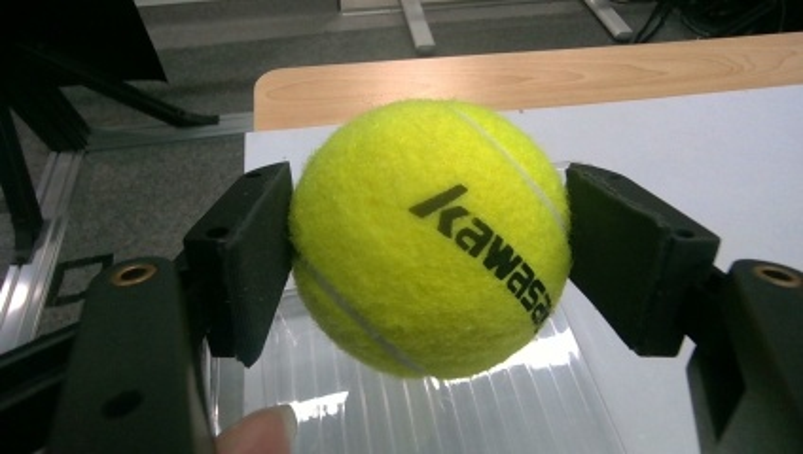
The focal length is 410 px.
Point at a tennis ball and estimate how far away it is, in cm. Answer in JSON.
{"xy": [430, 205], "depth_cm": 6.7}
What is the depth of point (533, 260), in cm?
7.1
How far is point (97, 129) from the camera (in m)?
1.17
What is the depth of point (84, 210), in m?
1.03
